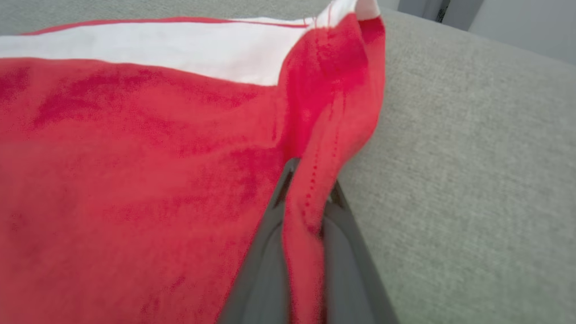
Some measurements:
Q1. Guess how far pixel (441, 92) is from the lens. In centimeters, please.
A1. 15.8 cm.

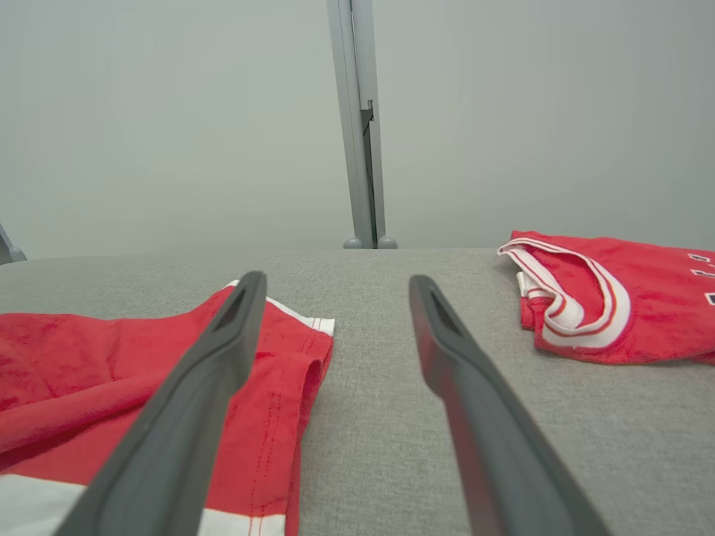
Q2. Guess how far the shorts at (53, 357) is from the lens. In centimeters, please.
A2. 25.6 cm.

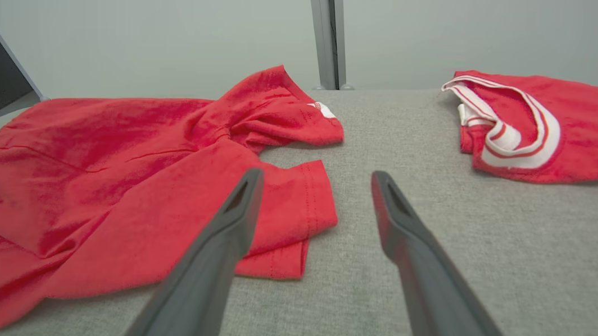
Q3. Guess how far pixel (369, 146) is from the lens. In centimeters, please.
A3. 25.1 cm.

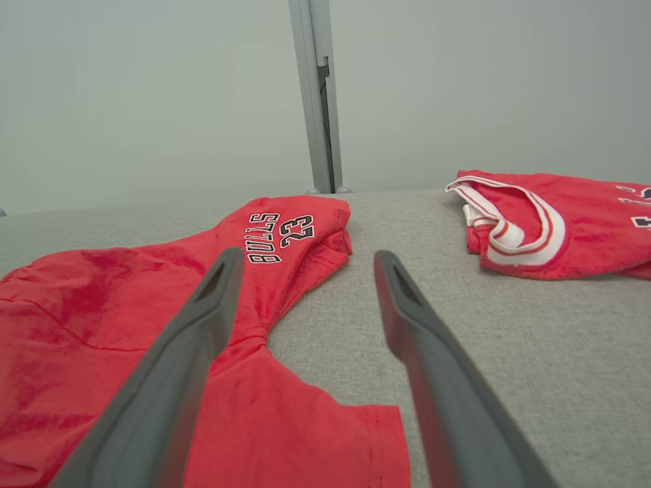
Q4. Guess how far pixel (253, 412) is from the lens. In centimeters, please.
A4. 16.5 cm.

